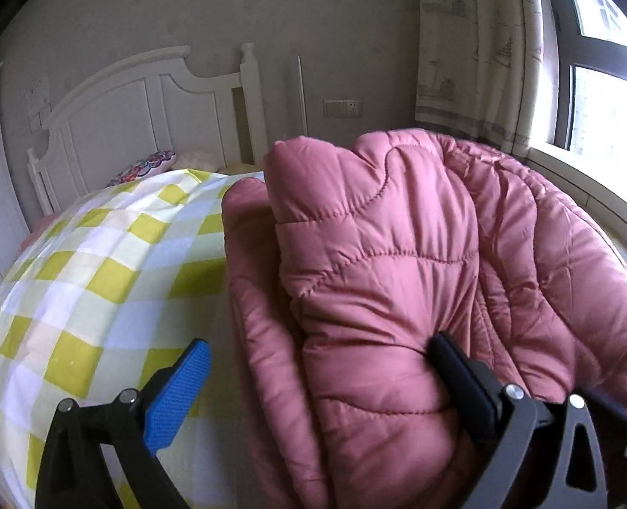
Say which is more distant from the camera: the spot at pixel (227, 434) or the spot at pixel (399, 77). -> spot at pixel (399, 77)
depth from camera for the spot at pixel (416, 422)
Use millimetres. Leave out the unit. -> 83
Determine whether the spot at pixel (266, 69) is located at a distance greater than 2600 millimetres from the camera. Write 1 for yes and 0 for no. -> 0
